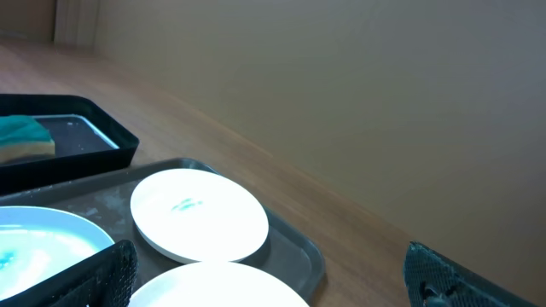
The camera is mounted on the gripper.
Query: Which one is deeper in the image, pixel column 371, row 164 or pixel column 188, row 101?
[A] pixel column 188, row 101 [B] pixel column 371, row 164
Result: A
Query: How far into the scene is pixel column 270, row 83, counting from the camera?
[A] 40.6 cm [B] 65.3 cm
Result: B
Query: Not the pixel distance, the real one: how far is pixel column 371, row 164 from pixel column 270, row 83?
[A] 8.2 cm [B] 15.5 cm [C] 29.2 cm [D] 4.4 cm
Result: C
Query: Camera-to-pixel column 43, row 56 range?
[A] 44.0 cm [B] 163.9 cm [C] 68.2 cm [D] 105.8 cm
Result: C
Query: Report the depth value at pixel column 341, row 263.
[A] 74.1 cm [B] 41.6 cm [C] 13.1 cm [D] 23.4 cm
Result: B
Query: Distance between pixel column 366, row 193 and pixel column 341, row 263 please
[A] 23.1 cm [B] 32.7 cm
Result: A
